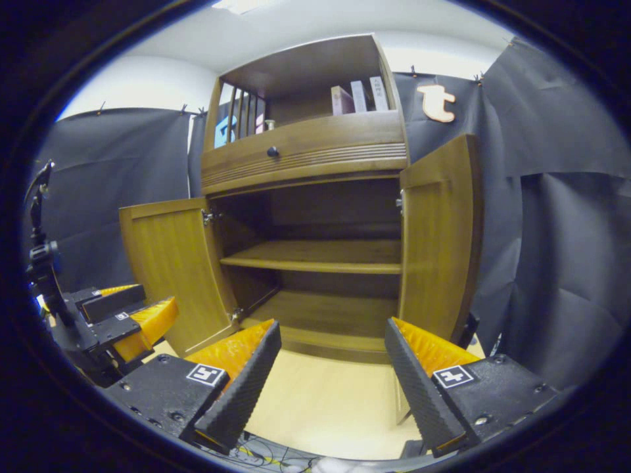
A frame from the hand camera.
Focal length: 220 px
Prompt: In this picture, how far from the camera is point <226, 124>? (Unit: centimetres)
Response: From the viewpoint of this photo, point <226, 124> is 101.9 cm away.

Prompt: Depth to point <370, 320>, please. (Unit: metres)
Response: The distance from the camera to point <370, 320> is 0.674 m.

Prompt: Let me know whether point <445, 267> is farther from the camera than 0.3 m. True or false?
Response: False.

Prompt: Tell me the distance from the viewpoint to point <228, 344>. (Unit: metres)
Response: Point <228, 344> sits 0.105 m from the camera.

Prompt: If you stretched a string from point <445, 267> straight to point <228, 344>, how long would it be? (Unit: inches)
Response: distance from point <445, 267> to point <228, 344> is roughly 7.8 in

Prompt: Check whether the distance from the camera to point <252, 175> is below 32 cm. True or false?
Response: False.

